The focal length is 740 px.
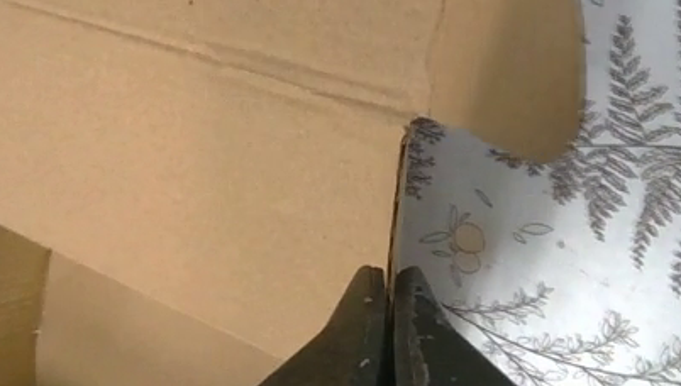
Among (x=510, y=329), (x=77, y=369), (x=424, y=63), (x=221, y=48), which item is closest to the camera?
(x=424, y=63)

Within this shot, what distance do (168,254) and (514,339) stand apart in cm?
10.7

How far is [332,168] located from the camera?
0.156 metres

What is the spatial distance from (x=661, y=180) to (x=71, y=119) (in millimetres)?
156

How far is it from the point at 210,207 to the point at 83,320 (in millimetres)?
146

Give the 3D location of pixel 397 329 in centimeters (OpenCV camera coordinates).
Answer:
(0.8, 2.0, 10.6)

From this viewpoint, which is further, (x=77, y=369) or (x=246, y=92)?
(x=77, y=369)

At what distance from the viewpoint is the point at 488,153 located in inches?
8.52

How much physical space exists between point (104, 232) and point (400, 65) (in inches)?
4.54

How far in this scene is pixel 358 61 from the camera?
14.0 cm

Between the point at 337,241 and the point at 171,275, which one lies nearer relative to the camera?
the point at 337,241

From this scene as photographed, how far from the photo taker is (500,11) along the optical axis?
0.424ft

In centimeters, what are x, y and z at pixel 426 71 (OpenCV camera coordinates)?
(1.6, -2.2, 13.5)

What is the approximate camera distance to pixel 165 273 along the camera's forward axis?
208 millimetres

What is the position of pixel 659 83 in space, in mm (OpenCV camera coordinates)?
(84, -29, 187)

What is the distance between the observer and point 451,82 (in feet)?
0.442

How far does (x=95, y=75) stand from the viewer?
0.590ft

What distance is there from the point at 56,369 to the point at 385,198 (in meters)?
0.224

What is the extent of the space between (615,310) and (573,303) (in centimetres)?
1.2

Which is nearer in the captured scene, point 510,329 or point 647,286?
point 647,286

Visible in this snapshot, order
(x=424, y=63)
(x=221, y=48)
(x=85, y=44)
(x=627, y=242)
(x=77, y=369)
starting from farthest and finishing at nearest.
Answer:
(x=77, y=369) → (x=627, y=242) → (x=85, y=44) → (x=221, y=48) → (x=424, y=63)

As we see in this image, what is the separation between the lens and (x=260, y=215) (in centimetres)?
17.5

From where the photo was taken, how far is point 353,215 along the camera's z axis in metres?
0.159
